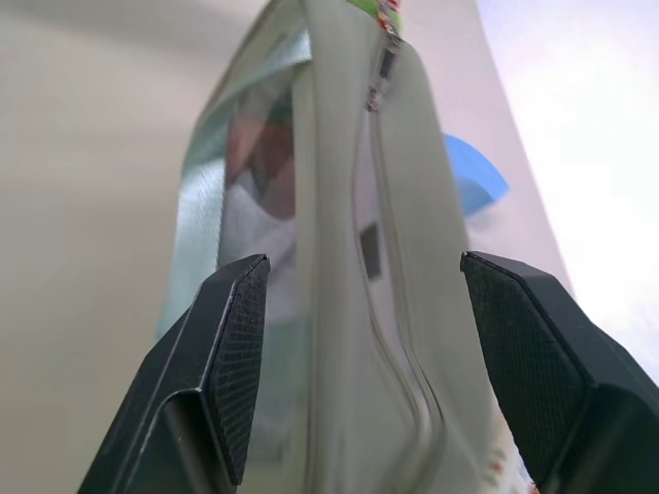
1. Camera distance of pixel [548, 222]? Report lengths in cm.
I'd estimate 57.3 centimetres.
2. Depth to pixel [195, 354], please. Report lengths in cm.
Depth: 6.2 centimetres.
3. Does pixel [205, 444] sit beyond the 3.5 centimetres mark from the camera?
yep
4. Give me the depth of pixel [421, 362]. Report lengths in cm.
The depth is 13.2 centimetres.
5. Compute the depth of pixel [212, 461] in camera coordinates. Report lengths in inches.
Depth: 2.5 inches.
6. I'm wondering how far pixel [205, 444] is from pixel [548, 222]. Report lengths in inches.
It's about 24.2 inches.
